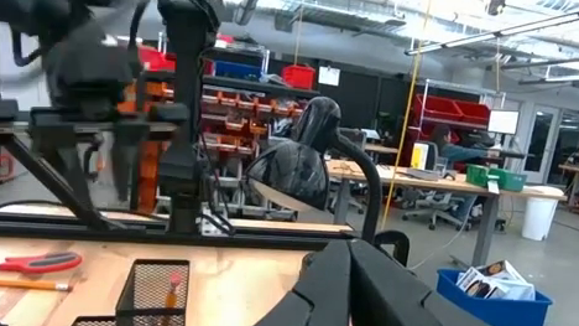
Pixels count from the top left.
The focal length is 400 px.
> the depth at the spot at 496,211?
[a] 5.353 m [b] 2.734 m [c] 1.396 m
b
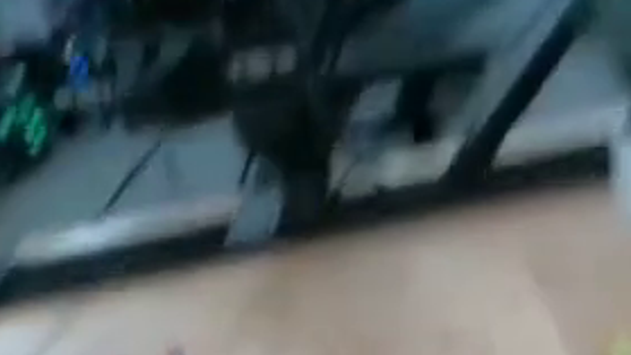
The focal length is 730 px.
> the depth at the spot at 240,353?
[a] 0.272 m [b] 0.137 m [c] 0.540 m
c
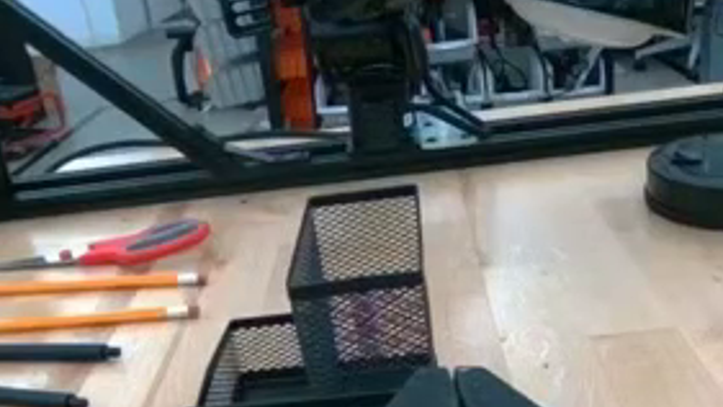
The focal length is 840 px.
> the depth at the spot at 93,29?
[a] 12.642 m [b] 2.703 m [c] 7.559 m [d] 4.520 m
d
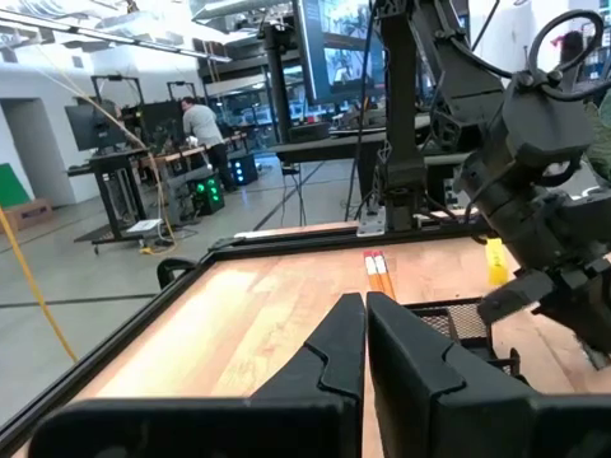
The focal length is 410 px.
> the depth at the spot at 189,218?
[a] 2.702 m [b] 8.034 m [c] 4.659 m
c
